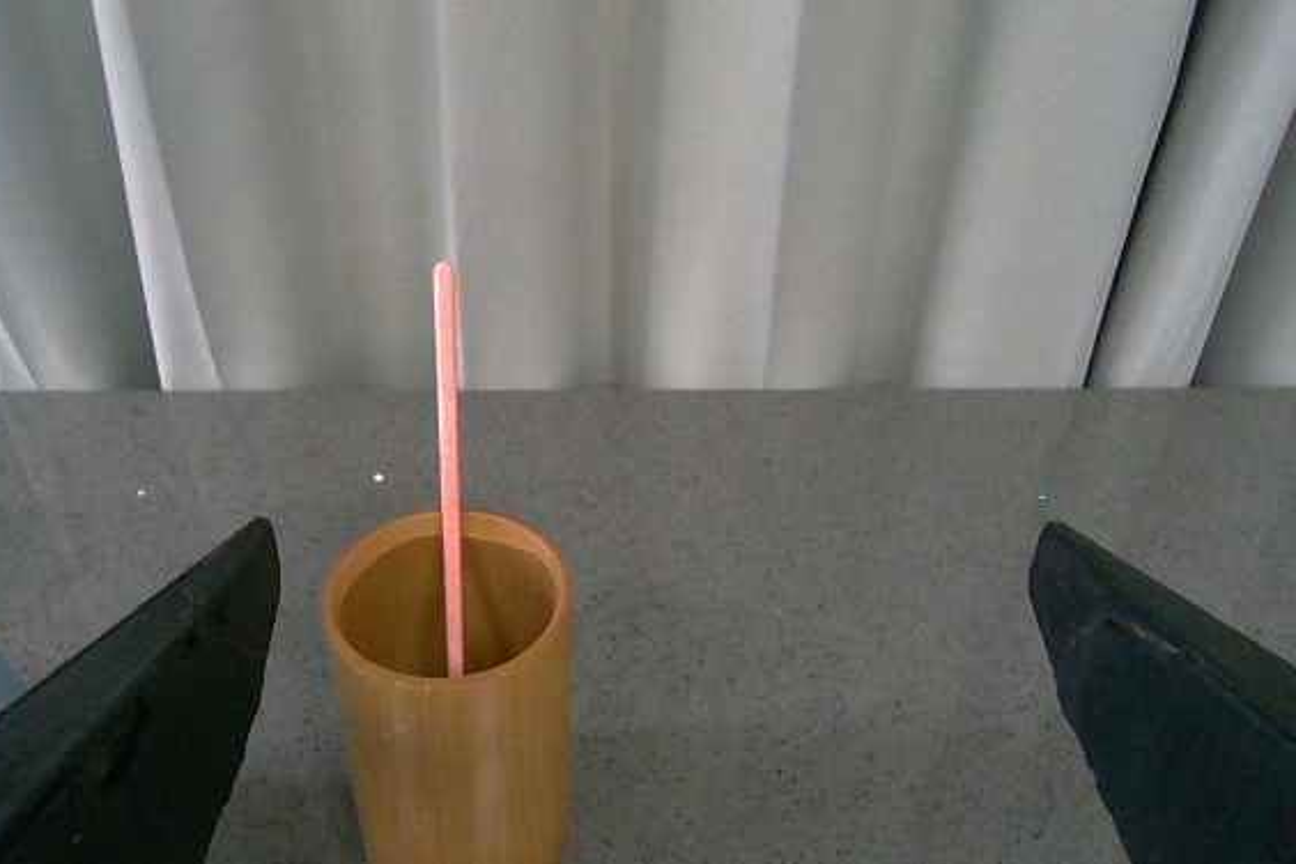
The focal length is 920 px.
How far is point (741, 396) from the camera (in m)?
0.63
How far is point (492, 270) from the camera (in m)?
0.59
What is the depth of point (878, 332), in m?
0.64
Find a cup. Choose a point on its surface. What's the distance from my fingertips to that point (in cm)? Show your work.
Where the fingertips would meet: at (634, 546), depth ~ 10.0 cm
Cup: at (460, 759), depth ~ 28.1 cm
Ahead = object depth - fingertip depth = 28.1 - 10.0 = 18.1 cm
Right of the fingertips ~ -3.9 cm
Down from the fingertips ~ 10.7 cm
Total distance = sqrt(ahead**2 + right**2 + down**2) = sqrt(18.1**2 + (-3.9)**2 + 10.7**2) = 21.4 cm
